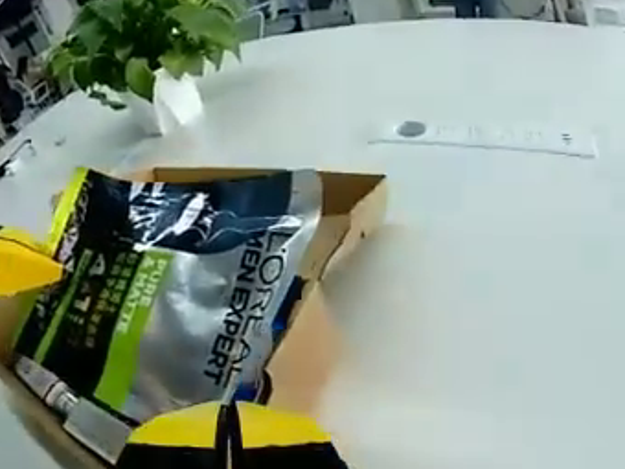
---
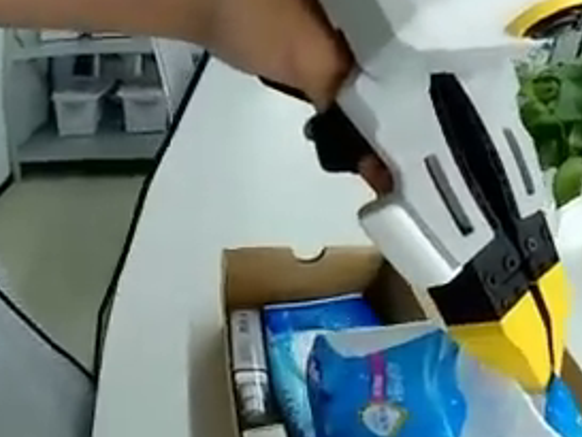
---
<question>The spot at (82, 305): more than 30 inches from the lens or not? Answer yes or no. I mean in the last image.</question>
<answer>Yes.</answer>
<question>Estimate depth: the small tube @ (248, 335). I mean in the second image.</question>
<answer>That's 14.8 inches.</answer>
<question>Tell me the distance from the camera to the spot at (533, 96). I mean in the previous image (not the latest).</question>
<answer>It's about 19.2 inches away.</answer>
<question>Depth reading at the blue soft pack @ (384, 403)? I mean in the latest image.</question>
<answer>Estimated at 5.3 inches.</answer>
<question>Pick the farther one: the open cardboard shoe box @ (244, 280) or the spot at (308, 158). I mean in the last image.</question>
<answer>The spot at (308, 158), by depth.</answer>
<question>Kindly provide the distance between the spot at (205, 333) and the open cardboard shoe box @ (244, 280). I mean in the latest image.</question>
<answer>About 2.8 inches.</answer>
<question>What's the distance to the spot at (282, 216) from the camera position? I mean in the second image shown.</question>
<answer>Around 24.6 inches.</answer>
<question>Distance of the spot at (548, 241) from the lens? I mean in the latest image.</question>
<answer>That's 5.9 inches.</answer>
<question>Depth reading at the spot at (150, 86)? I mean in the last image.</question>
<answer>I'd estimate 97.3 inches.</answer>
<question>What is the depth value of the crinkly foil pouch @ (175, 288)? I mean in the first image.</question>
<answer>About 6.4 inches from the camera.</answer>
